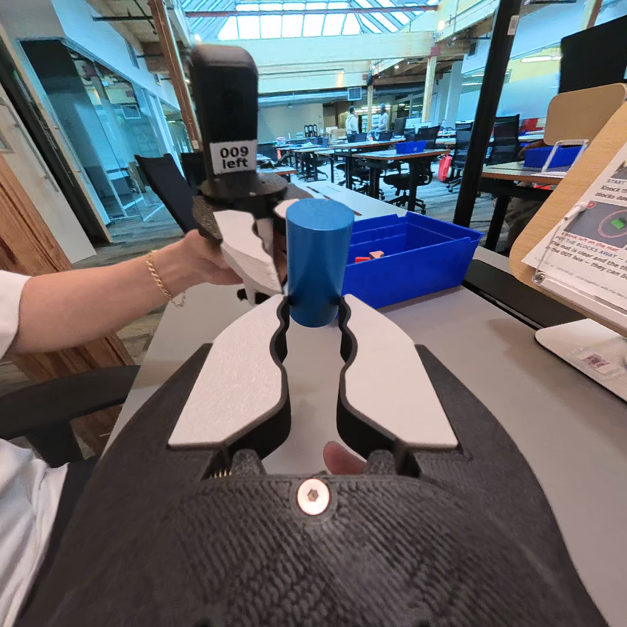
### The spot at pixel [611, 571] is further than the spot at pixel [263, 363] by how much, in centimetres? A rough figure will do.
9 cm

### Which of the two, the white stand seen at [581, 300] or the spot at pixel [561, 111], is further from the camera?
the spot at pixel [561, 111]

### Depth ordering question: the spot at pixel [473, 405] in front of the spot at pixel [22, 555] relative to the camera?
yes

### The spot at pixel [473, 405] to the white stand seen at [581, 300], how far, in centimetres? A rough figure will do.
30 cm

